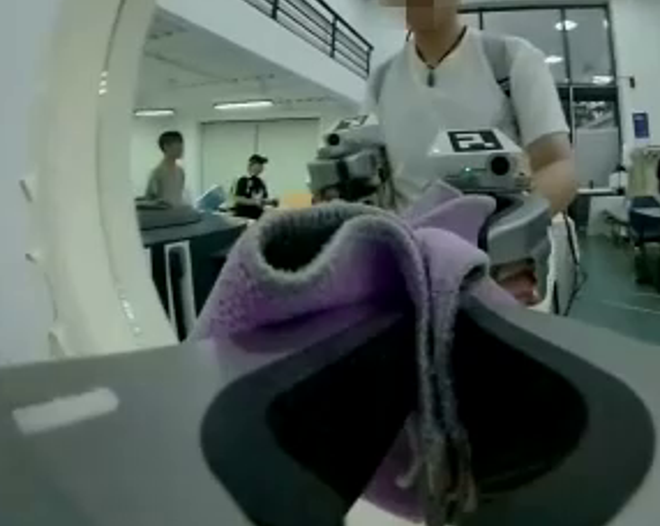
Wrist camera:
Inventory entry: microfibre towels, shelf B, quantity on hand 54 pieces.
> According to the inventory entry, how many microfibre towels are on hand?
There are 54 pieces on hand.
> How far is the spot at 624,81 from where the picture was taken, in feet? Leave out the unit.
12.9
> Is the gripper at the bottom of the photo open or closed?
Closed on the item it holds
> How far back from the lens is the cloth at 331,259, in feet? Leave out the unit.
0.3
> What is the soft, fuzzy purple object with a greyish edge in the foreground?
A cloth or towel
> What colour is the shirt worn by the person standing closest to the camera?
White
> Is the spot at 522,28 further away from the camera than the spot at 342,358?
yes
